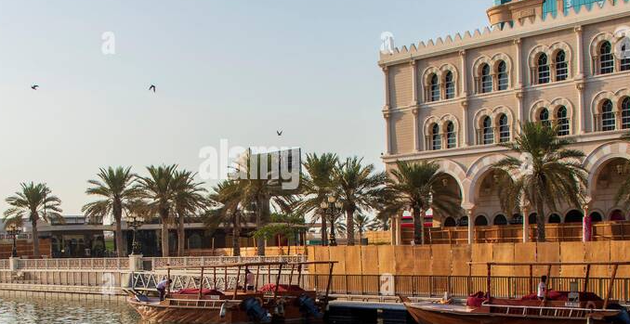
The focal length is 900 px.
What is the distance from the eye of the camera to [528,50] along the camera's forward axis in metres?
60.4

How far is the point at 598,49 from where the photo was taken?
188 feet

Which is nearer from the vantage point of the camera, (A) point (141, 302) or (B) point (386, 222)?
(A) point (141, 302)

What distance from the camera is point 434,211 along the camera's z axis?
60364mm

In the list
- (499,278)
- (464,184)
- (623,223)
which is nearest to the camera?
(499,278)

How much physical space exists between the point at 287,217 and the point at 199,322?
28.1 m

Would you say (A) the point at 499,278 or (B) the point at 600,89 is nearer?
(A) the point at 499,278

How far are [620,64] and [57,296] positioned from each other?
40.3 meters

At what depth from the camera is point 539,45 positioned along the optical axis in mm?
59786

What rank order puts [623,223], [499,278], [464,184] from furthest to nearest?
[464,184], [623,223], [499,278]

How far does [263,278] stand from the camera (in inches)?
1967

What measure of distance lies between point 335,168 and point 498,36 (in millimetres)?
14697

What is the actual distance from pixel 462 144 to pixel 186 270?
69.3ft

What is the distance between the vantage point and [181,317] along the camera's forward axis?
41.6 metres

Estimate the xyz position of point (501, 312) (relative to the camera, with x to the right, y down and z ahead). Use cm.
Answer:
(678, 551, 3338)

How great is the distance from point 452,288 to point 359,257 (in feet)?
21.5

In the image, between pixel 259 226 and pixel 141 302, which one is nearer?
pixel 141 302

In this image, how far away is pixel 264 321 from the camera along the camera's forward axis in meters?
39.5

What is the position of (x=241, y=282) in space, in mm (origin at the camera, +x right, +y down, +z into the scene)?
(-4141, 6776, 50334)

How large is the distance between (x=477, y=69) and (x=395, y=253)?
23085 mm

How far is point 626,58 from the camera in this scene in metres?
55.9

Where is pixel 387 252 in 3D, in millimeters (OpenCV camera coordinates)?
(3515, 4421, 44019)

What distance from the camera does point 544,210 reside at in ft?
196
